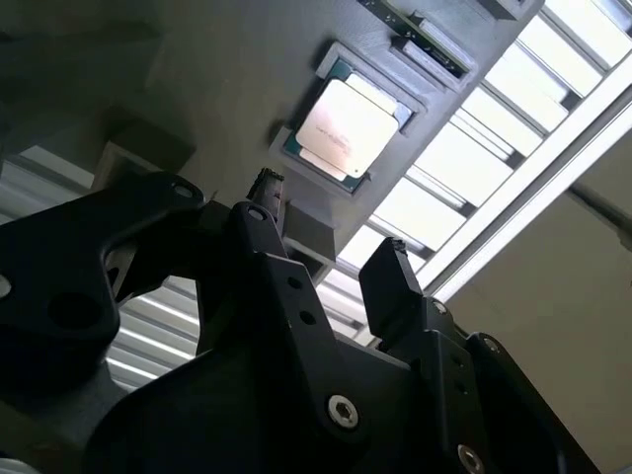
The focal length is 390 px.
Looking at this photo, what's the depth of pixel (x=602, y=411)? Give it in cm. 171.0 centimeters
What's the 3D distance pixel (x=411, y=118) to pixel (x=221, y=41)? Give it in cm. 10.1 centimeters
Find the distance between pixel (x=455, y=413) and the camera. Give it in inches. 2.9 inches
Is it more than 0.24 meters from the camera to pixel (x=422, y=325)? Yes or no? no
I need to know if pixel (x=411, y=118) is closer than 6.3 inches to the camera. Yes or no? no
